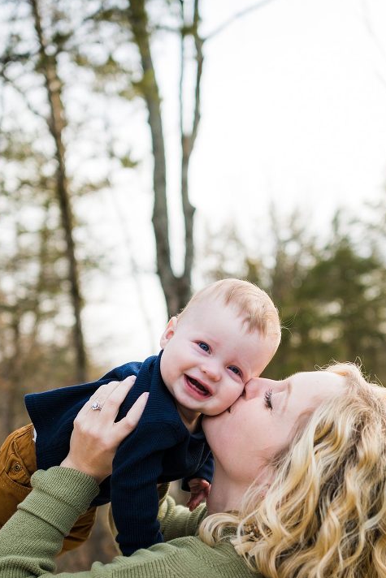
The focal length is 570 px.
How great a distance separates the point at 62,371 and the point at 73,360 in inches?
25.7

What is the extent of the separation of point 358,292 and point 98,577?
15963 millimetres

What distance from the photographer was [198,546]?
1.42 m

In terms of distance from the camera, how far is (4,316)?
35.6 ft

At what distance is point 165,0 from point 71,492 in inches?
170

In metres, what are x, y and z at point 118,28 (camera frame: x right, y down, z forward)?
(-0.65, -2.26, 5.19)

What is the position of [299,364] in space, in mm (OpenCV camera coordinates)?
(2018, 1433, 10738)

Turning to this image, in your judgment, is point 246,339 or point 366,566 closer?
point 366,566

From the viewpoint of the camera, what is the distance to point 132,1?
4.71 metres

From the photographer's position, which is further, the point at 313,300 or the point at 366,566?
the point at 313,300

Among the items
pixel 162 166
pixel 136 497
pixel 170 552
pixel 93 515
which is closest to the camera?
pixel 170 552

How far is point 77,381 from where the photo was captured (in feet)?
28.6

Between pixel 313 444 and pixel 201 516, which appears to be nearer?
pixel 313 444

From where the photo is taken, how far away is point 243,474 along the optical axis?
1.67 m

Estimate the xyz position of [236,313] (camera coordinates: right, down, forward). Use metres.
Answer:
(0.16, 0.09, 2.11)

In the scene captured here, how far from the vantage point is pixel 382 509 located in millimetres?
1420

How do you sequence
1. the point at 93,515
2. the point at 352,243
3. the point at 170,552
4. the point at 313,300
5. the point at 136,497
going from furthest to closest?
the point at 352,243
the point at 313,300
the point at 93,515
the point at 136,497
the point at 170,552

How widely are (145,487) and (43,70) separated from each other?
171 inches

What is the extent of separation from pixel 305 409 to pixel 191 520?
72cm

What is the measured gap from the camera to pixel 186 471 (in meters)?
1.92

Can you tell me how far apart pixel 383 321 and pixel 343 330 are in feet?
7.75

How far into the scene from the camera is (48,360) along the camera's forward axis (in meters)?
12.2

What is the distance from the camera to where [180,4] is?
4740 millimetres
